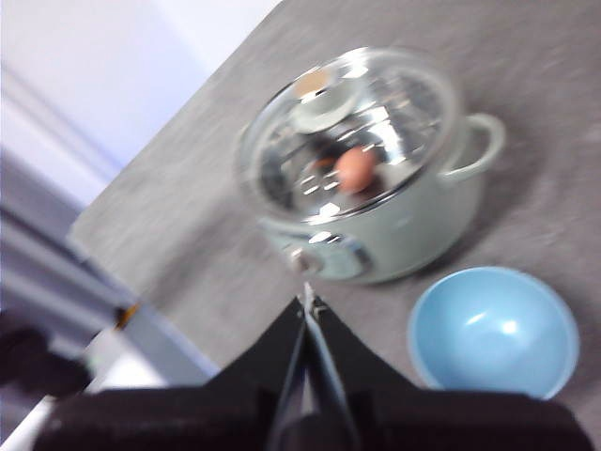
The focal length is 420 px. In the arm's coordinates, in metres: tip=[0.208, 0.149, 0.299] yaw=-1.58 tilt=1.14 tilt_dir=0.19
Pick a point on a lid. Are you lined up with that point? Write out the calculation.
Lid: at (353, 129)
Where the gripper would land if lowered vertically: below the picture
Error right in the picture ~ -0.021 m
Error up in the picture ~ 0.357 m
Picture right, in the arm's axes = (cos(yaw), sin(yaw)) = (cos(-1.58), sin(-1.58)) = (-0.009, -1.000)
Picture up, in the arm's axes = (-sin(yaw), cos(yaw)) = (1.000, -0.009)
Move = error right * picture right + error up * picture up = -0.021 * (-0.009, -1.000) + 0.357 * (1.000, -0.009) = (0.357, 0.018) m
Target = tip + move = (0.208, 0.149) + (0.357, 0.018) = (0.565, 0.167) m
Distance to move = sqrt(0.357**2 + 0.018**2) = 0.357 m
Lined up (within 0.02 m)? 0.357 >= 0.02, so no
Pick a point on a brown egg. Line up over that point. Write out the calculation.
Brown egg: at (355, 164)
Where the gripper would land if lowered vertically: below the picture
Error right in the picture ~ -0.023 m
Error up in the picture ~ 0.287 m
Picture right, in the arm's axes = (cos(yaw), sin(yaw)) = (cos(-1.58), sin(-1.58)) = (-0.009, -1.000)
Picture up, in the arm's axes = (-sin(yaw), cos(yaw)) = (1.000, -0.009)
Move = error right * picture right + error up * picture up = -0.023 * (-0.009, -1.000) + 0.287 * (1.000, -0.009) = (0.287, 0.020) m
Target = tip + move = (0.208, 0.149) + (0.287, 0.020) = (0.495, 0.169) m
Distance to move = sqrt(0.287**2 + 0.020**2) = 0.288 m
Already lined up (within 0.02 m)? 0.288 >= 0.02, so no
